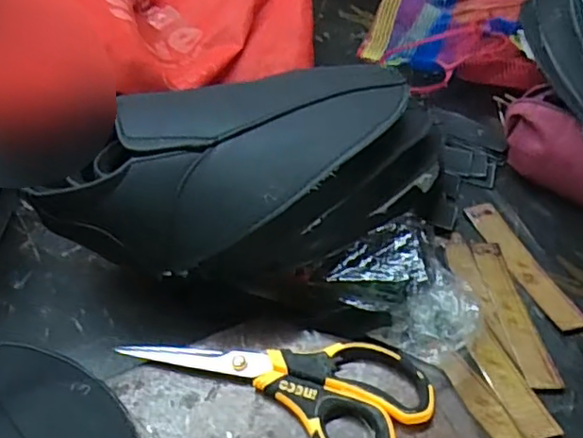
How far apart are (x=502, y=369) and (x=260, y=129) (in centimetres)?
23.0

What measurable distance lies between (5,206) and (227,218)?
0.746 ft

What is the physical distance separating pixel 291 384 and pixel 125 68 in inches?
11.29

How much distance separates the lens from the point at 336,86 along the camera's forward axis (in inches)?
16.52

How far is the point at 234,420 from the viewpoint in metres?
0.378

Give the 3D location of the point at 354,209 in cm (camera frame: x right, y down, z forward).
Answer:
(4.3, -0.7, 41.4)

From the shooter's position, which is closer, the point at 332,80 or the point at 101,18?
the point at 332,80

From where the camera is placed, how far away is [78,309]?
1.490ft

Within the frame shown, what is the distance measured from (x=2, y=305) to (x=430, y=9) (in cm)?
46.2

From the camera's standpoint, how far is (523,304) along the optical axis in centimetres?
44.5

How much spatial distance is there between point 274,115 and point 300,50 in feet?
0.815

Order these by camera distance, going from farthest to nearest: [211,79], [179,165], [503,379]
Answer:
[211,79], [503,379], [179,165]

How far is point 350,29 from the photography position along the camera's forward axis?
0.680m

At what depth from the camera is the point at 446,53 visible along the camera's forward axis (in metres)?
0.562

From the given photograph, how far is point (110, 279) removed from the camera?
46.7 centimetres

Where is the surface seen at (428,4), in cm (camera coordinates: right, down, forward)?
(13.4, -21.0, 59.0)

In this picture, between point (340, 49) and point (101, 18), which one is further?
point (340, 49)

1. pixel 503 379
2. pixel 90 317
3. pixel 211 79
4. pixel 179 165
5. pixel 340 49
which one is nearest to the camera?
pixel 179 165

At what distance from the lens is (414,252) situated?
40.7cm

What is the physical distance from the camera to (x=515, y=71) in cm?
55.3

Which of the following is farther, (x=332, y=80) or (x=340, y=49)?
(x=340, y=49)

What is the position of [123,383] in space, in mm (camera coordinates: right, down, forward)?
(-110, 107, 394)

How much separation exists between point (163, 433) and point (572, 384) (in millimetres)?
270
